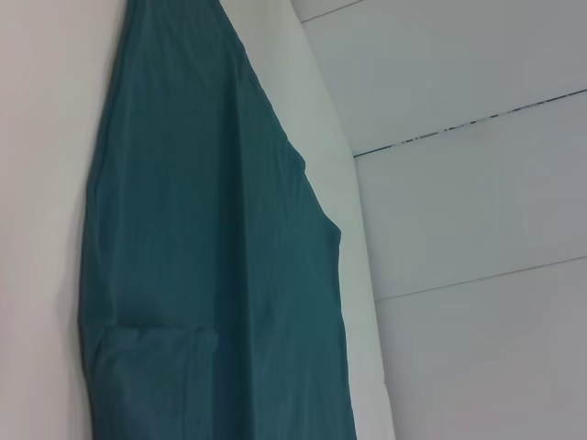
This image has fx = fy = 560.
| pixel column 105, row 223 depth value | 0.29 meters |
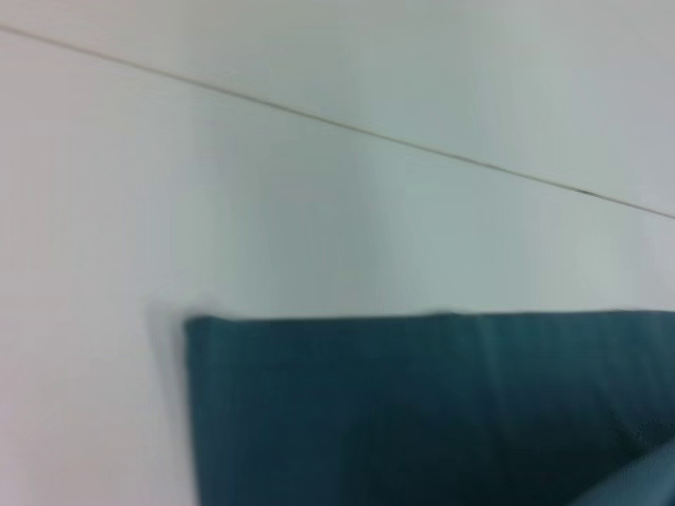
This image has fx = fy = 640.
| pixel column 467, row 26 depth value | 0.52 meters |
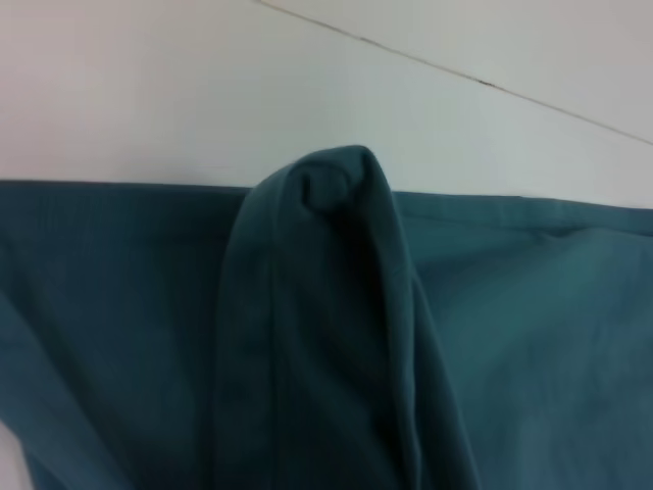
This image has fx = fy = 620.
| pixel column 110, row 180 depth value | 0.23 meters |
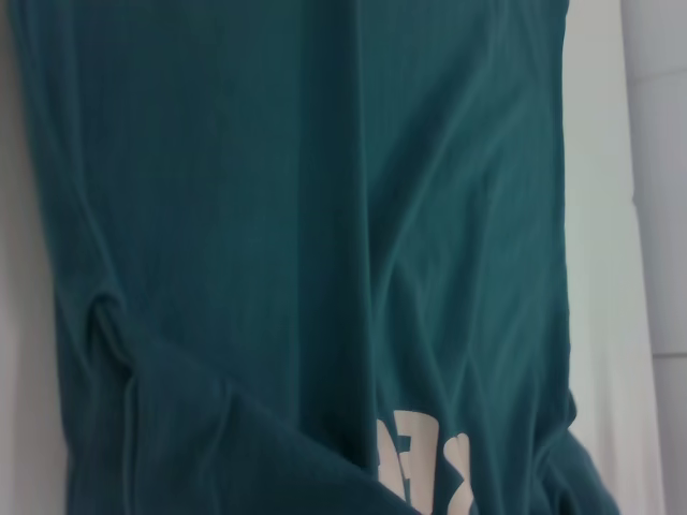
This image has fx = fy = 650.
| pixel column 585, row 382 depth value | 0.58 meters |
